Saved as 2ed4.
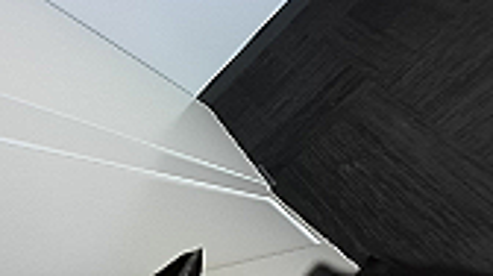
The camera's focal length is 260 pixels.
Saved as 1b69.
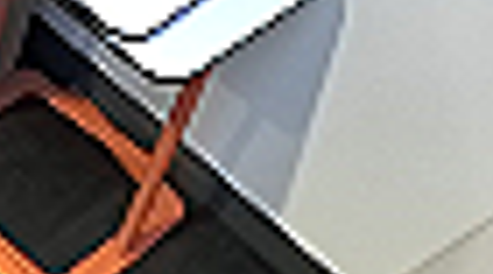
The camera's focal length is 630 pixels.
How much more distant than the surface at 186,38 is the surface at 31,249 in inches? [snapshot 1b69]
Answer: 15.1 inches
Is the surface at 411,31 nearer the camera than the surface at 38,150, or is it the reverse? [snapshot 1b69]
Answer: the surface at 411,31
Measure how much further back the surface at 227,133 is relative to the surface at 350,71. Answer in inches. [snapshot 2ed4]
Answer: 7.2 inches
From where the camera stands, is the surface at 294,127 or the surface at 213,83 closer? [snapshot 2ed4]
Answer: the surface at 294,127
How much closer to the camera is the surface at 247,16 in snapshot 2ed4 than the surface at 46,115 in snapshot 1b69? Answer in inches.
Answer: 8.9 inches
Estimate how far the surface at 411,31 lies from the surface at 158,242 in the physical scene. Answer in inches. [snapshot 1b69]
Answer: 24.4 inches
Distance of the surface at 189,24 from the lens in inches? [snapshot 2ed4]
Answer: 41.5 inches
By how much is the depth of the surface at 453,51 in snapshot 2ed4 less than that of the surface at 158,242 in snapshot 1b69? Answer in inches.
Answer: 19.4 inches
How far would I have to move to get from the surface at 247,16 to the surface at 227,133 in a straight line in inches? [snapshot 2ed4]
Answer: 20.8 inches
